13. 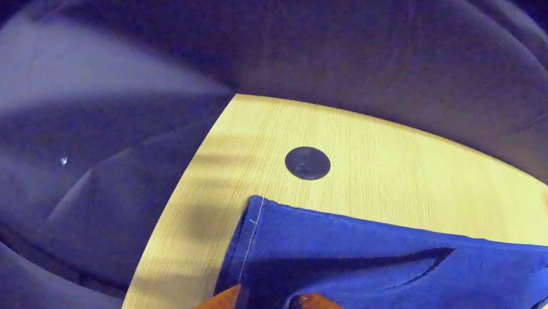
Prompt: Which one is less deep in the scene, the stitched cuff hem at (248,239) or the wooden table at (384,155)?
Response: the stitched cuff hem

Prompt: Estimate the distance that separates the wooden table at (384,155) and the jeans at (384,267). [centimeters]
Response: approximately 18.9 centimeters

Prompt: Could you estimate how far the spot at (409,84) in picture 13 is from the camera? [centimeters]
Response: approximately 25.6 centimeters

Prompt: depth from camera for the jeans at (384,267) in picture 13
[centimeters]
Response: approximately 18.4 centimeters

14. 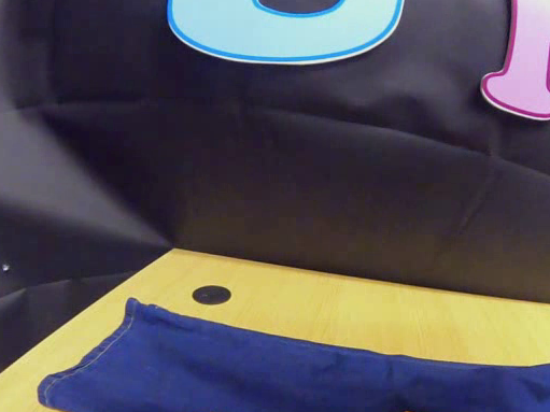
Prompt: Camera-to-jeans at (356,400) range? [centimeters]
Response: approximately 27.3 centimeters

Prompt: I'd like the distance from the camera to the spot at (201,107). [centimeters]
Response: approximately 44.0 centimeters

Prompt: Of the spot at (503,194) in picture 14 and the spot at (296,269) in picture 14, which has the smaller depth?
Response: the spot at (503,194) in picture 14

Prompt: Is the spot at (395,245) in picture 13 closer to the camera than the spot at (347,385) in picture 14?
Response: yes

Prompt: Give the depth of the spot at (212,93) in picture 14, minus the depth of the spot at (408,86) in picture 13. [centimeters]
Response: 16.3 centimeters

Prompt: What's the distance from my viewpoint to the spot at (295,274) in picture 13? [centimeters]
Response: approximately 18.0 centimeters

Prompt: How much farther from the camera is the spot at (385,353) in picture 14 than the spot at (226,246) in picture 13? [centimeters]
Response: 15.6 centimeters

